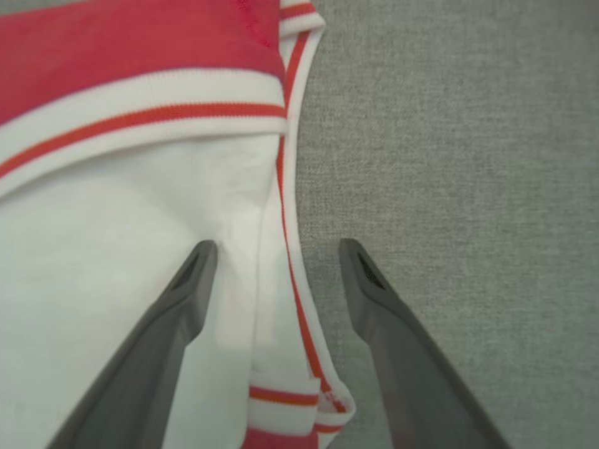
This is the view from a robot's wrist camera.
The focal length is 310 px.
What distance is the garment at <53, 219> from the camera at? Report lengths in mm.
92 mm
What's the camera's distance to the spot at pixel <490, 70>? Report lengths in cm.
11.7 cm
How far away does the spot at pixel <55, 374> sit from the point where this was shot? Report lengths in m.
0.096 m
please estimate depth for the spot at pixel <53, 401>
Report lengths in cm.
9.5 cm
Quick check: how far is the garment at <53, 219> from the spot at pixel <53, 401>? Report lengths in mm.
64 mm
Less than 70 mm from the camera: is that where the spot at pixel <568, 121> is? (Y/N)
N
